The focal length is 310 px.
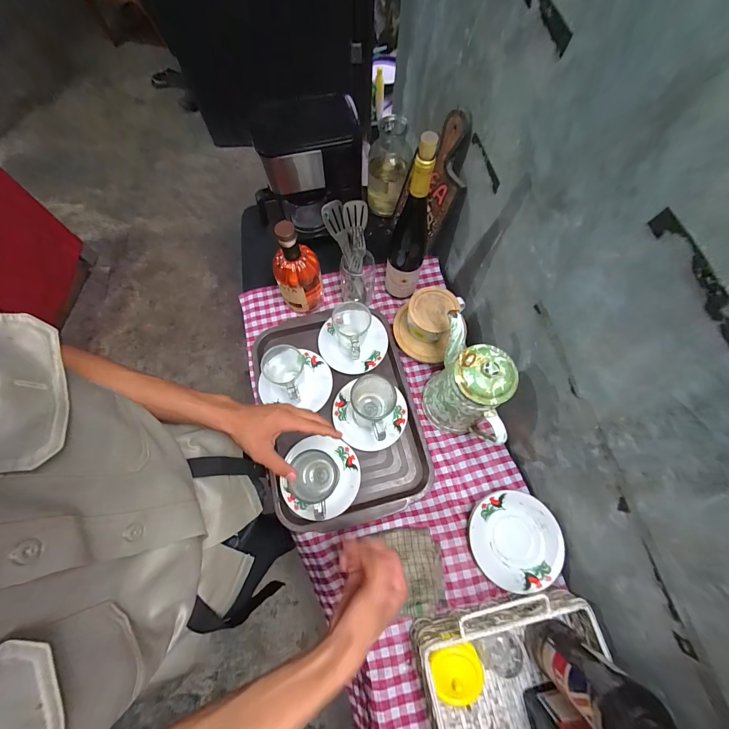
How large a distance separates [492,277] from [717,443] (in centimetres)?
38.5

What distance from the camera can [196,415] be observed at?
1.262 ft

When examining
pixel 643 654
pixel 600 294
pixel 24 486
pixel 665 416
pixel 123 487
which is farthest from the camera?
pixel 643 654

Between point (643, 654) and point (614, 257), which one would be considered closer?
point (614, 257)

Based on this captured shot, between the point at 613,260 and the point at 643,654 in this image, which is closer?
the point at 613,260

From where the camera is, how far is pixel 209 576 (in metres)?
0.37

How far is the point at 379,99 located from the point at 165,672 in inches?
99.99

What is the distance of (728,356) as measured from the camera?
25.4 centimetres

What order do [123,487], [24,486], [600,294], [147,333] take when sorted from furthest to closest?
1. [147,333]
2. [600,294]
3. [123,487]
4. [24,486]

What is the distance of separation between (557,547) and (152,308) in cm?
168.2

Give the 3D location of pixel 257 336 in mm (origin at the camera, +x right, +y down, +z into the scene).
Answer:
(-237, -61, 685)

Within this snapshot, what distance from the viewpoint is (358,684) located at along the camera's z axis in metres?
0.52

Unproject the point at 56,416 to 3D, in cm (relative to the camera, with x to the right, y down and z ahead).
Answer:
(-22.8, 3.8, 22.9)

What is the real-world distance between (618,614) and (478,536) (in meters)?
0.19

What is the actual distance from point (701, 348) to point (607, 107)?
25.4 cm

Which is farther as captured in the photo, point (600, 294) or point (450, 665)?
point (450, 665)

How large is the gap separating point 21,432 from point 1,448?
13mm

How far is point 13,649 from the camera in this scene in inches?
7.34

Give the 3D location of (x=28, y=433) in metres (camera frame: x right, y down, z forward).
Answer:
(-0.231, 0.048, 0.213)

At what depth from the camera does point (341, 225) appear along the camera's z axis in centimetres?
57.2

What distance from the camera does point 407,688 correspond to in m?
0.46

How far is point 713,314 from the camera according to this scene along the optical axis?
10.16 inches

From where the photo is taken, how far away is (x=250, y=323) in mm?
698
